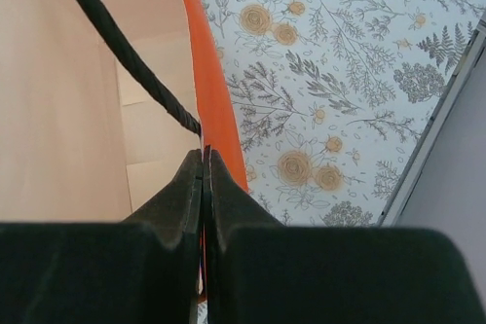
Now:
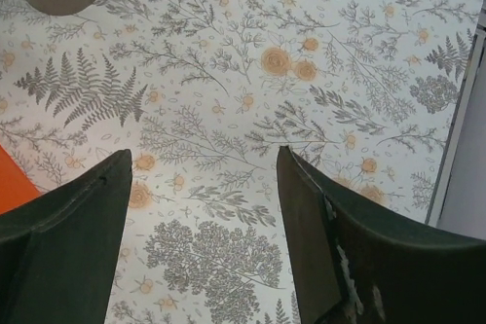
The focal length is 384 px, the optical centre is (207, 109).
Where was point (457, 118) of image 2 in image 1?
[439, 113]
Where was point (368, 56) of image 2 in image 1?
[356, 32]
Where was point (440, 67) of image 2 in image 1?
[431, 56]
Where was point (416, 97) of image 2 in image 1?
[399, 83]
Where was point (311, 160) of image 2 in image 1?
[272, 128]
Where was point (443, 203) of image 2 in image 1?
[406, 198]
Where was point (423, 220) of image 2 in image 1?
[380, 211]
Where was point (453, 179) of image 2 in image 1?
[421, 175]
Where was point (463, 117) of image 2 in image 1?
[445, 113]
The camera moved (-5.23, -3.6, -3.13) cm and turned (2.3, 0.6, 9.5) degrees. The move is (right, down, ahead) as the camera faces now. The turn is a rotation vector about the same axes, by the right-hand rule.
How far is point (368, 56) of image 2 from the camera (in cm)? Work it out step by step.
Match in image 1: (356, 32)
Lens distortion: small
Without the rotation = (356, 32) rotated by (-2.3, -0.6, -9.5) degrees = (337, 25)
Disparity in x = 337 - 368 = -31 px
Pixels from centre = 337 - 207 = 130 px
Depth = (focal length * move right - pixels from centre * move ahead) / disparity = (384 * (-5.23) - 130 * (-3.13)) / (-31) = (-2008.32 - (-406.9)) / (-31) = -1601.42 / (-31) = 51.7 cm
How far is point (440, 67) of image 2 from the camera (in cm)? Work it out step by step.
Match in image 1: (431, 56)
Lens distortion: small
Without the rotation = (431, 56) rotated by (-2.3, -0.6, -9.5) degrees = (414, 36)
Disparity in y = 36 - 67 = -31 px
Pixels from centre = 36 - 109 = -73 px
Depth = (focal length * move down - pixels from centre * move ahead) / disparity = (384 * (-3.6) - (-73) * (-3.13)) / (-31) = (-1382.4 - 228.49) / (-31) = -1610.89 / (-31) = 52.0 cm
